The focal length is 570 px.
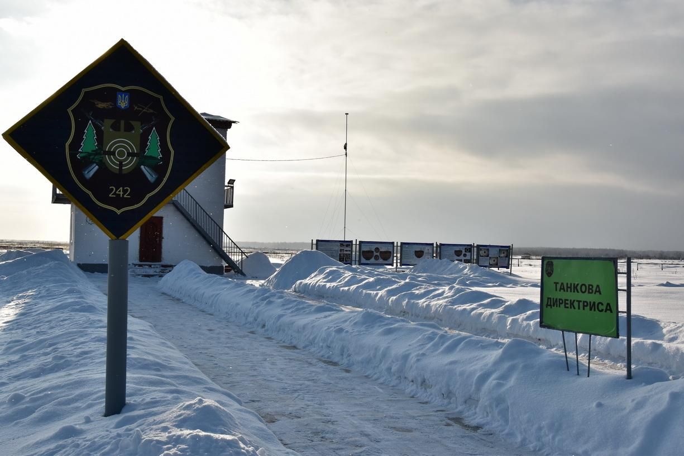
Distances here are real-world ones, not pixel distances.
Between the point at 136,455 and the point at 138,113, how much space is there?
2.74 meters

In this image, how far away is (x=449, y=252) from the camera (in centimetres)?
3428

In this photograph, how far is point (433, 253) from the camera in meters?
33.0

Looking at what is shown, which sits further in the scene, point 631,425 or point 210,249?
point 210,249

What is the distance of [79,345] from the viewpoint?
7.59 m

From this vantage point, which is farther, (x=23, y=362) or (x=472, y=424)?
(x=23, y=362)

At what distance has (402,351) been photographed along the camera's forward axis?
8.30 meters

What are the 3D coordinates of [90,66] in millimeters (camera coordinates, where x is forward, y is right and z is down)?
(4758, -2115, -1353)

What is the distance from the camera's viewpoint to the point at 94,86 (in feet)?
15.6

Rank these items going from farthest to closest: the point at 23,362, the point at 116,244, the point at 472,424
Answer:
the point at 23,362
the point at 472,424
the point at 116,244

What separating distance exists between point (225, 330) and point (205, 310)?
11.9ft

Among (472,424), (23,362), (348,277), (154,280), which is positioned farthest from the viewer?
(154,280)

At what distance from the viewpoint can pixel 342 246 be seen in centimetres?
3038

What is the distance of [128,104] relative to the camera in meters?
4.79

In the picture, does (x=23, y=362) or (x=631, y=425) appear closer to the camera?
(x=631, y=425)

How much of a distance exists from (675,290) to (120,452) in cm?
2468

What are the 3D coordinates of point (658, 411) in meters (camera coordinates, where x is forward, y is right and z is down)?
(5.04, 2.81, 1.63)

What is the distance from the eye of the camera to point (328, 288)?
62.5ft

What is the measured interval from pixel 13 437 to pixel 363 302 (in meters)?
12.8

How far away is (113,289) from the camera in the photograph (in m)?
4.61

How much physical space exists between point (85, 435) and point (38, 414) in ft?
3.25

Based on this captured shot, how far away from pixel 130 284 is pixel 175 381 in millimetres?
19486

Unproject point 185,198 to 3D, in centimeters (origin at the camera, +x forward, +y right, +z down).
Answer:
(3133, -865, -165)
